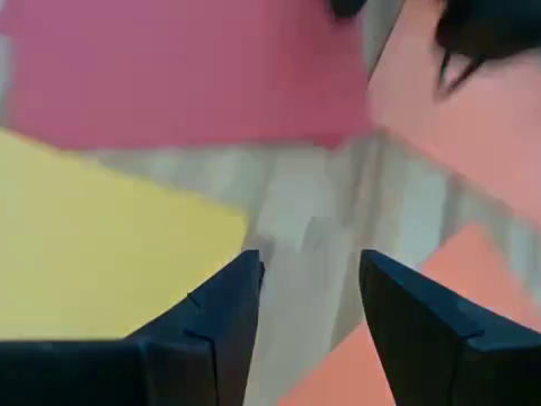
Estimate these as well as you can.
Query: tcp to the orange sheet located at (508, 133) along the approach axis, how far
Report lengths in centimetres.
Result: 35.2 centimetres more.
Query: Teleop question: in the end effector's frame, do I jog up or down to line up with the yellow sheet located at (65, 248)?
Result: For pointing at the yellow sheet located at (65, 248), the required vertical shift in the tool frame is down.
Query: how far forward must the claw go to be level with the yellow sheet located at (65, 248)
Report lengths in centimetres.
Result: Close to 14.4 centimetres.
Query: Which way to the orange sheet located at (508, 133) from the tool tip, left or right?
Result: Right, no doubt.
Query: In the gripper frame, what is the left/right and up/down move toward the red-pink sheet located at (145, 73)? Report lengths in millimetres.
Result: Shift 133 millimetres to the left and 56 millimetres up.
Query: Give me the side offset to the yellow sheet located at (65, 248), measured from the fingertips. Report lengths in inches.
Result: 6.7 inches to the left, roughly.
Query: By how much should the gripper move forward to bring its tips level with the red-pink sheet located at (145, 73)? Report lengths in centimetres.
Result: Approximately 25.5 centimetres.
